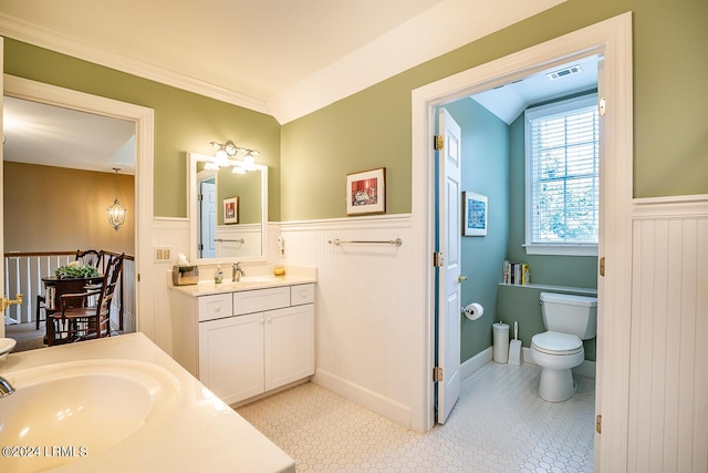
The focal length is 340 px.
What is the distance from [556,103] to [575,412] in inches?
108

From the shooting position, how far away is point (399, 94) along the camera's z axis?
7.39 ft

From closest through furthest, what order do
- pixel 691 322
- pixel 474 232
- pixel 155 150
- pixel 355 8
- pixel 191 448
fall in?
pixel 191 448 → pixel 691 322 → pixel 355 8 → pixel 155 150 → pixel 474 232

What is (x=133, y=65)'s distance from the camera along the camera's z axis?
2346 millimetres

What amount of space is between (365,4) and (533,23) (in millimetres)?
872

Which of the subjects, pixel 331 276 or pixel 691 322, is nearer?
pixel 691 322

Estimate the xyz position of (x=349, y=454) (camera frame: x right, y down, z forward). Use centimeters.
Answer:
(-3, 125, 192)

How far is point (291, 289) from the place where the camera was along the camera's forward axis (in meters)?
2.69

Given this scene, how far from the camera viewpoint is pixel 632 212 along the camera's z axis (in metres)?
1.41

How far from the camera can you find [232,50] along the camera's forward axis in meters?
2.27

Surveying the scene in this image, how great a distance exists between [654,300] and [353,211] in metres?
1.75

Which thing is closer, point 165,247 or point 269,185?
point 165,247

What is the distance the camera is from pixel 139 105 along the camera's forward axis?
2391 millimetres

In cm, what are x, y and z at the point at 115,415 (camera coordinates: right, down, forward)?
(-78, 59, 110)

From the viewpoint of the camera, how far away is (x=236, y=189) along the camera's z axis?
2.94m

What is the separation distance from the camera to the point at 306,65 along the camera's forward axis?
2.50 metres

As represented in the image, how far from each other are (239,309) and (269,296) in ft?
0.80

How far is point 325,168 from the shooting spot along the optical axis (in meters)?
2.79

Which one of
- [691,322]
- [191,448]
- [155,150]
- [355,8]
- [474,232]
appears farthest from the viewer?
[474,232]

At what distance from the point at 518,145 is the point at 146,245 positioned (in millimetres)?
3614

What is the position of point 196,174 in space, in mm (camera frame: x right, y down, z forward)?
(-1249, -491, 2662)

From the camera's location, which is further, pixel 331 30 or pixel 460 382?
pixel 460 382

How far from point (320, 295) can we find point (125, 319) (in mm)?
3633
